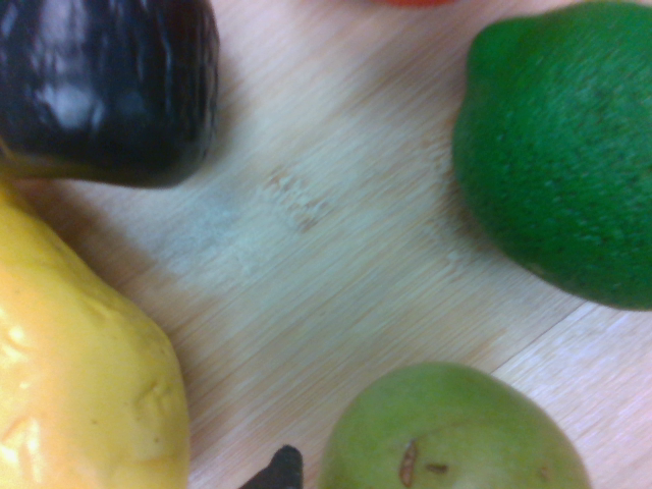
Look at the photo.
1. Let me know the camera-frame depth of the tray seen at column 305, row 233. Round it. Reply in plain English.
Depth: 0.18 metres.
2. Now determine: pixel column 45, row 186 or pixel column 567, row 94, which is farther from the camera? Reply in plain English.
It's pixel column 45, row 186.
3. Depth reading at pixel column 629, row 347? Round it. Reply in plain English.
Close to 0.19 metres.
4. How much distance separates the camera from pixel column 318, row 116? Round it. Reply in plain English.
Maybe 0.18 metres.
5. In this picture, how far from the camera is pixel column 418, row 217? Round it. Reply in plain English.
Maybe 0.18 metres.
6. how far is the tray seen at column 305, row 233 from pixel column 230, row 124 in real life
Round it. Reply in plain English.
The distance is about 0.04 metres.
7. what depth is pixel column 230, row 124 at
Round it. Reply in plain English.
The camera is 0.18 metres from pixel column 230, row 124.
